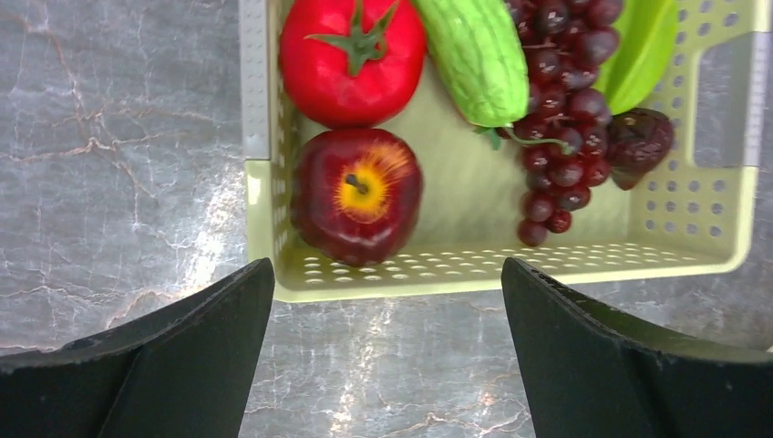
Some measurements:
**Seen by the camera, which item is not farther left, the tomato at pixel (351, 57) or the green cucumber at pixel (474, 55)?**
the green cucumber

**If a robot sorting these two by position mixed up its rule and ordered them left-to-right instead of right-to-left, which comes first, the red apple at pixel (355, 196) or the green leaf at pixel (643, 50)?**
the red apple

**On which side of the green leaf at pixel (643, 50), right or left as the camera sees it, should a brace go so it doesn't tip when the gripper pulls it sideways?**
left

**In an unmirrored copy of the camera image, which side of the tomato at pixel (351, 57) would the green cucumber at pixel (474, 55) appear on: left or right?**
right

